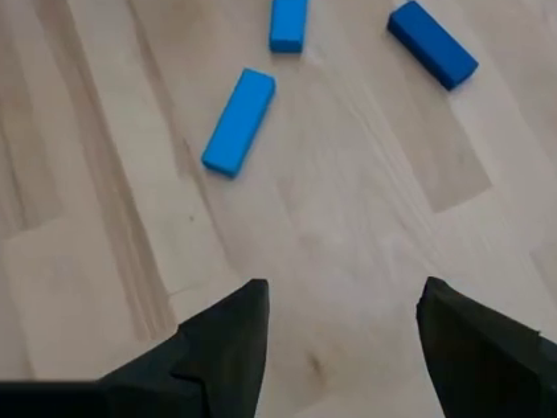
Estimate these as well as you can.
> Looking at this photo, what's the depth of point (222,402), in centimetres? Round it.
About 7 centimetres.
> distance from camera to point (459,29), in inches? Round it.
It's roughly 13 inches from the lens.
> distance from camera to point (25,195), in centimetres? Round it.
About 31 centimetres from the camera.
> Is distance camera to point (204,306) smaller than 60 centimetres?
Yes.
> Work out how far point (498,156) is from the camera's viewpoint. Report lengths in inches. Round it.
I'd estimate 12 inches.
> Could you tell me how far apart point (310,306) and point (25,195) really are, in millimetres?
My estimate is 212 millimetres.
